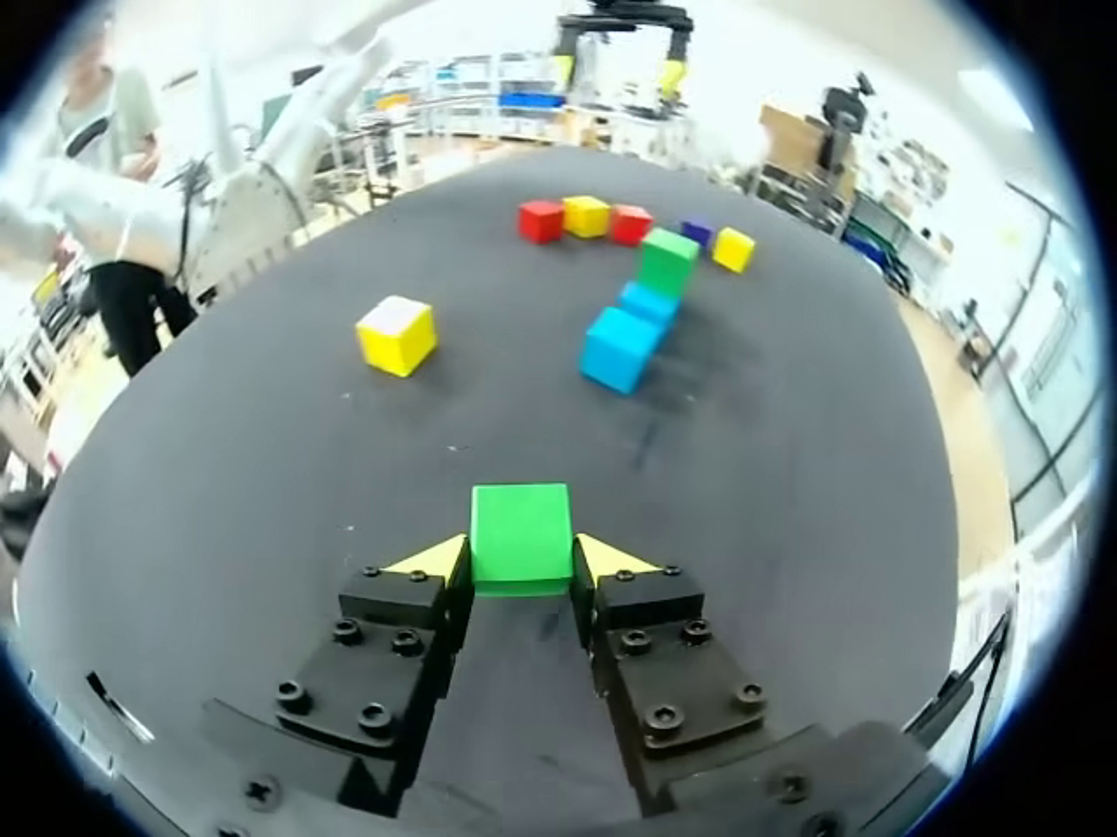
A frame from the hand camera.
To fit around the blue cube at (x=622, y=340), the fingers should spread 1.3 inches.
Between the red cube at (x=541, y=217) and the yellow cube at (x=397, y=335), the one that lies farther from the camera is the red cube.
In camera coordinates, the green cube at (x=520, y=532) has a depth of 4.0 inches.
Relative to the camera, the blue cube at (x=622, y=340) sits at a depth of 7.0 inches.
